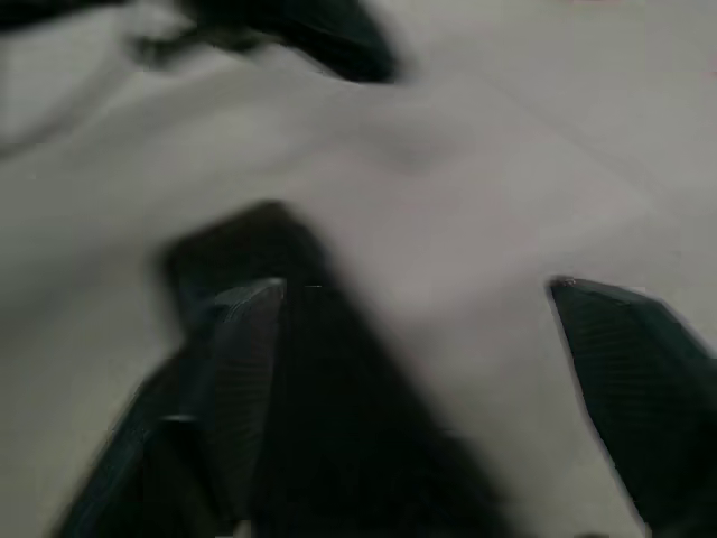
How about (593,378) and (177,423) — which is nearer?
(177,423)

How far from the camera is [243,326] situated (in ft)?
0.256

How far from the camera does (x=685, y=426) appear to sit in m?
0.062

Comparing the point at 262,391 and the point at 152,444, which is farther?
the point at 262,391

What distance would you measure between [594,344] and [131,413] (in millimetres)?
80

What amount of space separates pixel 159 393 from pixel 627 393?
73mm

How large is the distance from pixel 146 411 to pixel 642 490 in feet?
0.250

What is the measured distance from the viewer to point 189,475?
2.38 inches

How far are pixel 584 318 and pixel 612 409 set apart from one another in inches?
0.69

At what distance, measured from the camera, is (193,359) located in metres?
0.066

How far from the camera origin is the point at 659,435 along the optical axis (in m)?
0.066

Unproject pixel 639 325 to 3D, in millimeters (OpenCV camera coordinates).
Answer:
(46, 9, 71)

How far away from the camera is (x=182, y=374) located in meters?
0.063

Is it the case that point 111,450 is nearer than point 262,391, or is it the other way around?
point 111,450

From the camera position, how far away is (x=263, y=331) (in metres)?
0.087

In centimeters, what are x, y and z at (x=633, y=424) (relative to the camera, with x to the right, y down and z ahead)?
(4.6, 2.5, 7.2)

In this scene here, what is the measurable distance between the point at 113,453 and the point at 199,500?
0.014 metres

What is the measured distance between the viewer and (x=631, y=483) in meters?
0.073

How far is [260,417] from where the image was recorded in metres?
0.082

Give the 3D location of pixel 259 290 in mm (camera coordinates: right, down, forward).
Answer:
(-19, 4, 87)

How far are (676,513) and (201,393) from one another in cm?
7.0
